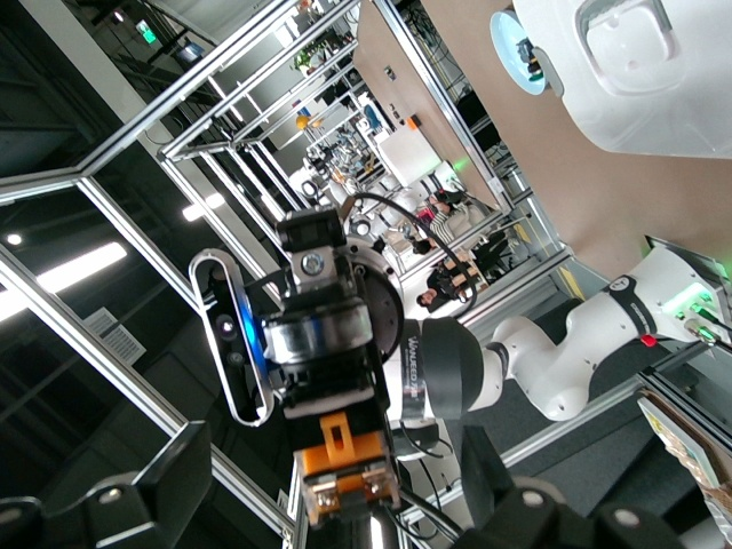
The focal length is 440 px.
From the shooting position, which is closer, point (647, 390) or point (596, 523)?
point (596, 523)

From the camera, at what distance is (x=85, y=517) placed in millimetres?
100

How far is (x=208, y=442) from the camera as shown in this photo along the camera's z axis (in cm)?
14.7

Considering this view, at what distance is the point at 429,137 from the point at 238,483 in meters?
2.38

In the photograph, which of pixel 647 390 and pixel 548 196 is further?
pixel 647 390

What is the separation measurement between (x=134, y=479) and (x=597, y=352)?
2.885ft

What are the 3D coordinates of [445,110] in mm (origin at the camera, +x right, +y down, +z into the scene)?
(374, -811, 2157)

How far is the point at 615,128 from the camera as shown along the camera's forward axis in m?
0.48

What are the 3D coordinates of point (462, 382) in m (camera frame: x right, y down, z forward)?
(0.105, 0.119, 0.496)

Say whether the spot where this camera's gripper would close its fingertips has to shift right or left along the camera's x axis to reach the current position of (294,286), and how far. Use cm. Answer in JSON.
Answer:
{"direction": "left", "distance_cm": 2.9}

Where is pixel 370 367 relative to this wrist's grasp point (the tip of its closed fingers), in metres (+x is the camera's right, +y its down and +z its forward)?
(0.011, -0.014, 0.060)

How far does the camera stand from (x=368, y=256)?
1.101 ft

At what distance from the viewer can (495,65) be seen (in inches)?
43.09

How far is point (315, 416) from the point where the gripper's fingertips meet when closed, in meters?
0.06

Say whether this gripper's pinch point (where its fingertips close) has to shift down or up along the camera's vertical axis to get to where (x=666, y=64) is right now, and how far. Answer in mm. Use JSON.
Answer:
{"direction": "up", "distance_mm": 230}

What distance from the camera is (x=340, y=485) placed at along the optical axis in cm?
22.0

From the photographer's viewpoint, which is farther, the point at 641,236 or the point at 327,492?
the point at 641,236

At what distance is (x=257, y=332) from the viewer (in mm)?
303

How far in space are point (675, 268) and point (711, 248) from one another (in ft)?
0.32

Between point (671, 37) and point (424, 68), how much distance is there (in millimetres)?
1936

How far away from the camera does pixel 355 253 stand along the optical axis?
0.33 meters

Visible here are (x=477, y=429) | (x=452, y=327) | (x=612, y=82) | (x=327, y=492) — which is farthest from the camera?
(x=452, y=327)

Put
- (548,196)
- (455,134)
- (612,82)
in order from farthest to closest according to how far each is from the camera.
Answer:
(455,134)
(548,196)
(612,82)

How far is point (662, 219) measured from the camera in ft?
2.71

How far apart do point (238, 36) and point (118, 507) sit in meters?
1.75

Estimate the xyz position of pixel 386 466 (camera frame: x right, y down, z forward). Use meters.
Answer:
(0.008, 0.095, 0.220)

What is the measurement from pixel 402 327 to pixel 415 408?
0.618 feet
